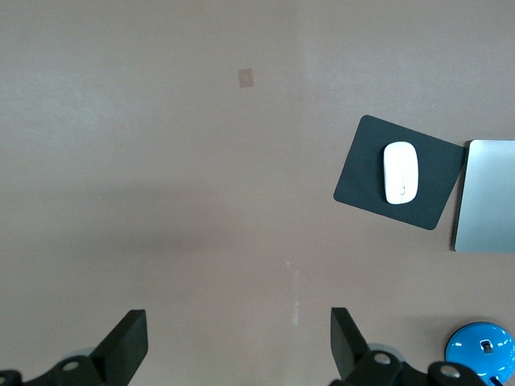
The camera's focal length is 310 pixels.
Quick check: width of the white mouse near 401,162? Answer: Around 0.060 meters
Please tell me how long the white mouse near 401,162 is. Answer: Around 0.110 meters
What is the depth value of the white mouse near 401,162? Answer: Around 0.544 meters
